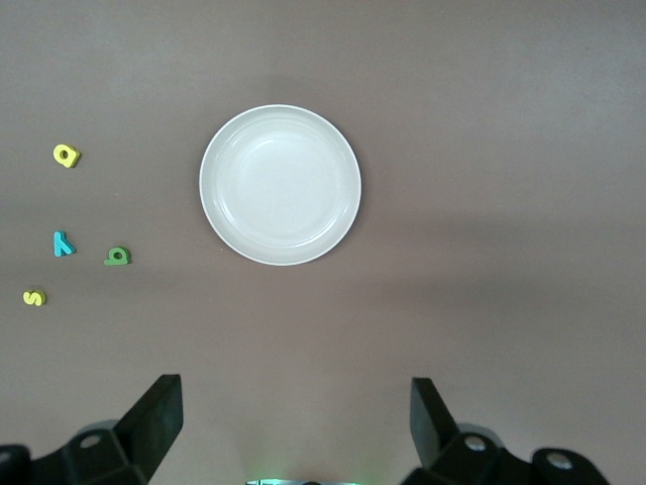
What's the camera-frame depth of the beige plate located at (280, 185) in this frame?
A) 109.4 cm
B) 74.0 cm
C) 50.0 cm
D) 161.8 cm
C

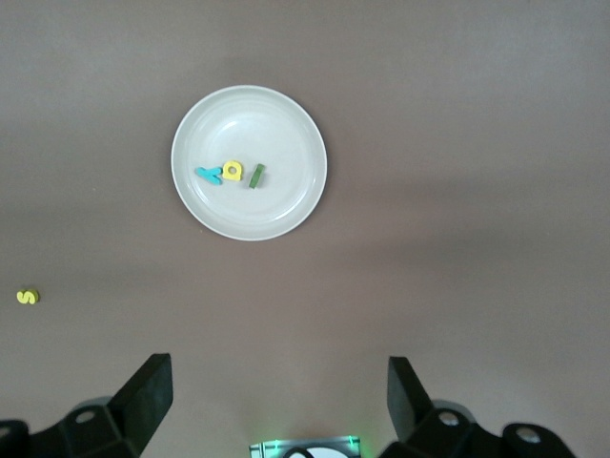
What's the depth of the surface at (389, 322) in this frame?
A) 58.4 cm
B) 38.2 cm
A

